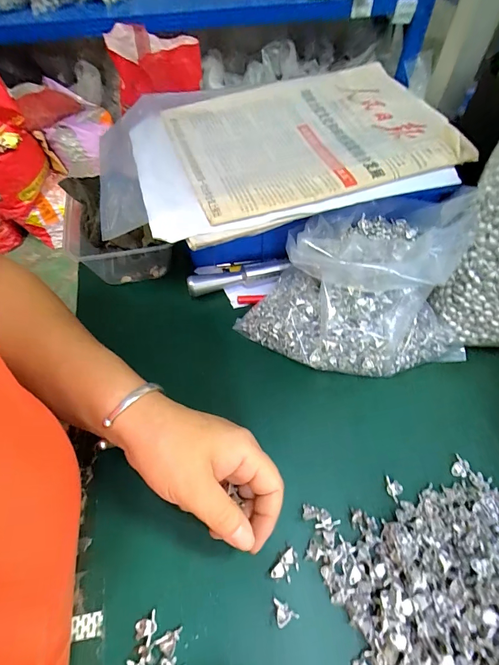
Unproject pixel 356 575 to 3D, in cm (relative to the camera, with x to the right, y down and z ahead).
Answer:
(7.2, 16.4, 24.0)

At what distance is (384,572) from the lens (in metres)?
0.237

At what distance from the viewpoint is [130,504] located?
27.5 centimetres

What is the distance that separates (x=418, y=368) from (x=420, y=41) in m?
1.543

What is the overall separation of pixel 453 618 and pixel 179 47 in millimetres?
1733

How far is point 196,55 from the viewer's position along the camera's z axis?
1.400 meters

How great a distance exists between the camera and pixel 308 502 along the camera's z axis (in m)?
0.272

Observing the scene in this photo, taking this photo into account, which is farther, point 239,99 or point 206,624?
point 239,99

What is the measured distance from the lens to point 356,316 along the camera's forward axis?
1.037 ft

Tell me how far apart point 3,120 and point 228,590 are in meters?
1.631

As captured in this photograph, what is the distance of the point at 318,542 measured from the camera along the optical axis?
0.837ft

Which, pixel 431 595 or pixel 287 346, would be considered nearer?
pixel 431 595

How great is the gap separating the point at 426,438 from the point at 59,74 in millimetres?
2312

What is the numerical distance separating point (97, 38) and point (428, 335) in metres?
2.059

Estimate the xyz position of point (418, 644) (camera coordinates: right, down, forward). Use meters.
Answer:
(0.103, 0.191, 0.217)

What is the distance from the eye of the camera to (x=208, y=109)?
399 mm

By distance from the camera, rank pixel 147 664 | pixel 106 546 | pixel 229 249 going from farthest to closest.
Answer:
pixel 229 249 → pixel 106 546 → pixel 147 664

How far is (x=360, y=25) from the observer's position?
1.478 meters

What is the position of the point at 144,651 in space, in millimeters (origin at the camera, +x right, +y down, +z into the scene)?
(-65, 197, 219)

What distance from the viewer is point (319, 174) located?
1.109 ft

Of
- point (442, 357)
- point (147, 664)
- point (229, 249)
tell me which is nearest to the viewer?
point (147, 664)

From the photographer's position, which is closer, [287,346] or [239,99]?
[287,346]

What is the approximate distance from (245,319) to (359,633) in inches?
10.02
